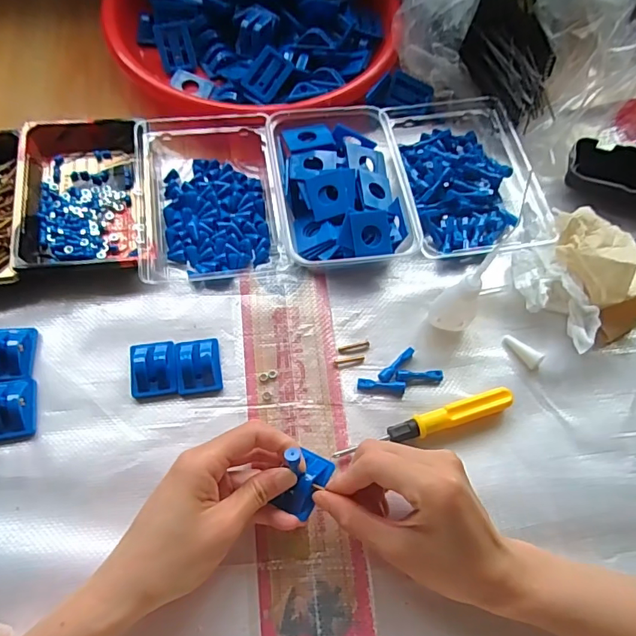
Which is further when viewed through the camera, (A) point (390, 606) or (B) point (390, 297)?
(B) point (390, 297)

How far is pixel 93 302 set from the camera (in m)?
0.401

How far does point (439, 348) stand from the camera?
1.311ft

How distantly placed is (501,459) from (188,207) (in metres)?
0.341

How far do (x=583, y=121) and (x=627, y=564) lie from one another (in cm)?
42.9

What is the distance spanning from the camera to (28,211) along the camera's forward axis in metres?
0.424

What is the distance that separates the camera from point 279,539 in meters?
0.315

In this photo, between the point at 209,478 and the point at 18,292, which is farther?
the point at 18,292

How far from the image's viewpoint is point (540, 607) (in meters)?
0.267

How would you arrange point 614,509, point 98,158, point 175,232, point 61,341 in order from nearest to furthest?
point 614,509 → point 61,341 → point 175,232 → point 98,158

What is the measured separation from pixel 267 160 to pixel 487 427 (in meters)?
0.298

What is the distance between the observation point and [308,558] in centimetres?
30.8

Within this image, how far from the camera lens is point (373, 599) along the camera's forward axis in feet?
0.976

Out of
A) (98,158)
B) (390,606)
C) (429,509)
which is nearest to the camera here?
(429,509)

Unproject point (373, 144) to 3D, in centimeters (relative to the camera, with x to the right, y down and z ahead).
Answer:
(5.1, -15.5, 47.0)

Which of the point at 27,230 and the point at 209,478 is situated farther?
the point at 27,230

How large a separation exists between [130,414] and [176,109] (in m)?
0.311

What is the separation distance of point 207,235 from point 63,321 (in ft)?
0.457

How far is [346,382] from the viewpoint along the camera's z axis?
37.6 cm

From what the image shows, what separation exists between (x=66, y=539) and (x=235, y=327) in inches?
7.76

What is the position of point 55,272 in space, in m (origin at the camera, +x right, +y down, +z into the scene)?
(-0.215, -0.034, 0.400)

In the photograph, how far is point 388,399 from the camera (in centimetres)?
37.2

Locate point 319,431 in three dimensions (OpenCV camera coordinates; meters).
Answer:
(0.001, 0.088, 0.355)
